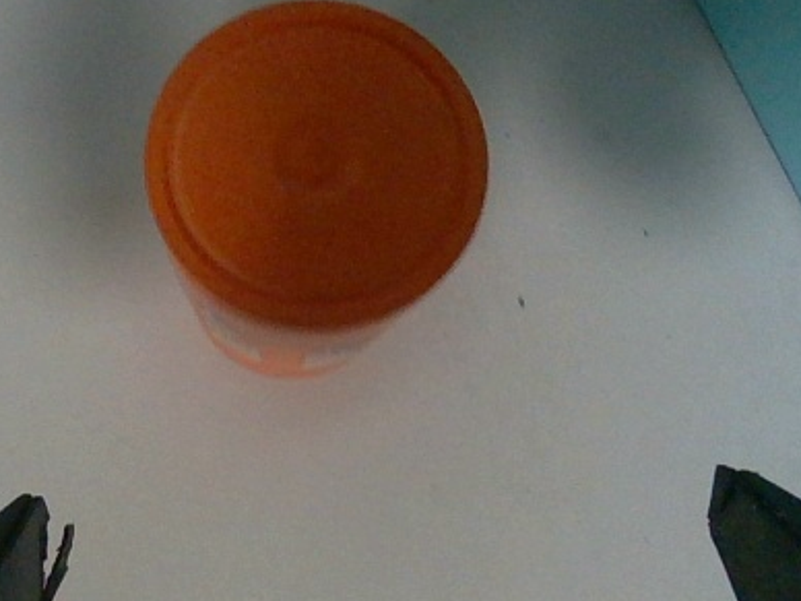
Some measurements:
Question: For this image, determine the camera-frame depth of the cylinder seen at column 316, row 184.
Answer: 11.0 cm

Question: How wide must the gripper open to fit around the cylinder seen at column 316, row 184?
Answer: 4.7 cm

